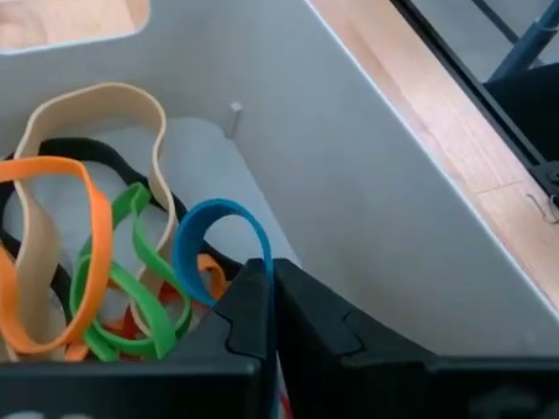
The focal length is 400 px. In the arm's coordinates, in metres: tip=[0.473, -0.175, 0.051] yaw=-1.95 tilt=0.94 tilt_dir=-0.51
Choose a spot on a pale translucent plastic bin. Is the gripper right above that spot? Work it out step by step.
Pale translucent plastic bin: pixel (360, 207)
Where the gripper would land: (232, 322)
Gap right in the image ≈ 0.039 m
Gap up in the image ≈ 0.032 m
Image right, in the arm's axes = (cos(yaw), sin(yaw)) = (cos(-1.95), sin(-1.95)) = (-0.370, -0.929)
Image up, in the arm's axes = (-sin(yaw), cos(yaw)) = (0.929, -0.370)
Move = gap right × image right + gap up × image up = 0.039 × (-0.370, -0.929) + 0.032 × (0.929, -0.370) = (0.015, -0.048) m
New position = tip + move = (0.473, -0.175) + (0.015, -0.048) = (0.488, -0.223) m
Distance to move = √(0.015² + (-0.048)²) = 0.050 m
Lined up (within 0.02 m)? 0.050 ≥ 0.02, so no
